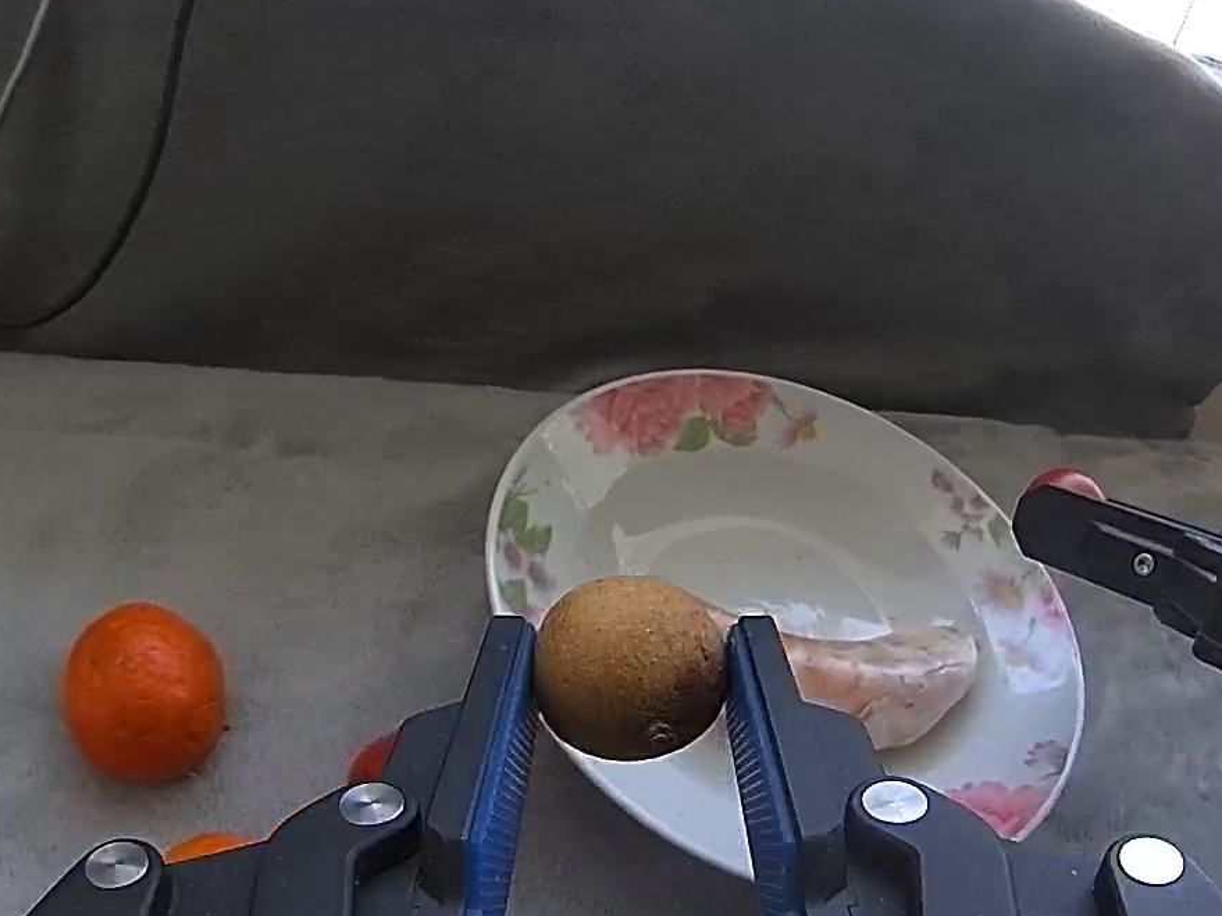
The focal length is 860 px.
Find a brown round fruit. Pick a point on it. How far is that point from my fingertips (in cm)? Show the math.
Where the fingertips would meet: pixel (632, 644), depth ~ 13.1 cm
Brown round fruit: pixel (630, 660), depth ~ 10.4 cm
Ahead = object depth - fingertip depth = 10.4 - 13.1 = -2.7 cm
Right of the fingertips ~ 0.0 cm
Down from the fingertips ~ -0.5 cm
Distance = sqrt(ahead**2 + right**2 + down**2) = sqrt((-2.7)**2 + 0.0**2 + (-0.5)**2) = 2.7 cm
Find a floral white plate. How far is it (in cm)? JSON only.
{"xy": [769, 496], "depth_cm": 28.1}
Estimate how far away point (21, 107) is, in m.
0.208
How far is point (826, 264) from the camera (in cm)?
33.1
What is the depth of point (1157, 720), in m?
0.258
